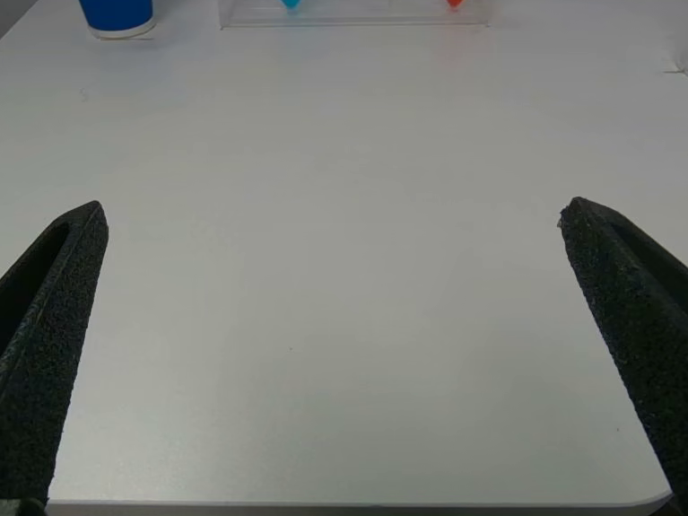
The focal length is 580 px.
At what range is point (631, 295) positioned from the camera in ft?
0.326

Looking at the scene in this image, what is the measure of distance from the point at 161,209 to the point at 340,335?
13.8 centimetres

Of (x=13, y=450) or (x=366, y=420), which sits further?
(x=366, y=420)

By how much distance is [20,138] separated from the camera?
1.264 feet

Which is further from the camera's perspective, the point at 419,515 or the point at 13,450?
the point at 419,515

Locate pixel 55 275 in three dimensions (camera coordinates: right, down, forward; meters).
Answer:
(-0.047, 0.003, 0.091)

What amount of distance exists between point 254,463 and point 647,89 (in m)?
0.403

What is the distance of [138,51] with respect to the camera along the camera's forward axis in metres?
0.481

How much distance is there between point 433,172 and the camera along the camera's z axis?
36.6 centimetres

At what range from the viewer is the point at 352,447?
0.769ft

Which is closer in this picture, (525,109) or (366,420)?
(366,420)

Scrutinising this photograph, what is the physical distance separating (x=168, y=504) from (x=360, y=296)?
5.09 inches

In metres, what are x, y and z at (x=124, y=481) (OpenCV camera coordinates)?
(-0.085, 0.087, 0.221)

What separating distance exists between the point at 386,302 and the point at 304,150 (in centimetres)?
13.9

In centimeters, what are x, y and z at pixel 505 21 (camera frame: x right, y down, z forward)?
(14.7, -21.7, 53.2)

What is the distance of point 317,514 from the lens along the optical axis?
217 mm

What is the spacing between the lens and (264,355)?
0.264 m

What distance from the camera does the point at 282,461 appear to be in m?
0.229

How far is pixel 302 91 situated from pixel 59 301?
0.371 m

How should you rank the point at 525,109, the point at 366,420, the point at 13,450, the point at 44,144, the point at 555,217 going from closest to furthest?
1. the point at 13,450
2. the point at 366,420
3. the point at 555,217
4. the point at 44,144
5. the point at 525,109

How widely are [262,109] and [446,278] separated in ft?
0.652

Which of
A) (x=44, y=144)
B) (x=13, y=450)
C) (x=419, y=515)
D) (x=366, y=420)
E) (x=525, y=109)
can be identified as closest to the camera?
(x=13, y=450)

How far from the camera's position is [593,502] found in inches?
8.75
